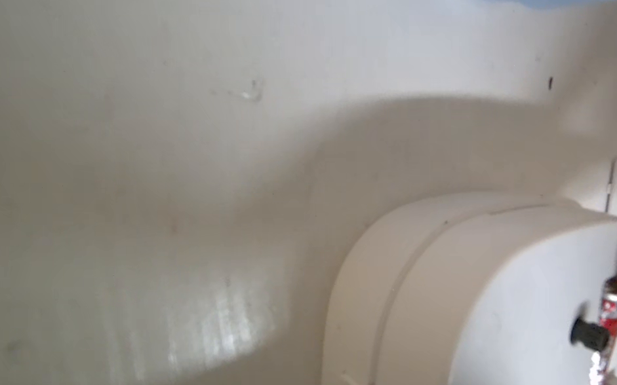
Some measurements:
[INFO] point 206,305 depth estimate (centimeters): 8.8
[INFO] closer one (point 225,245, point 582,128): point 225,245
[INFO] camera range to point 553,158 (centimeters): 13.4
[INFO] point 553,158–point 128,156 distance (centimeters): 12.2
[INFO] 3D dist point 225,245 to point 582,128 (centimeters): 13.0
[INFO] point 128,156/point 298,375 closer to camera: point 128,156
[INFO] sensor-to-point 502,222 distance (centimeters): 8.5
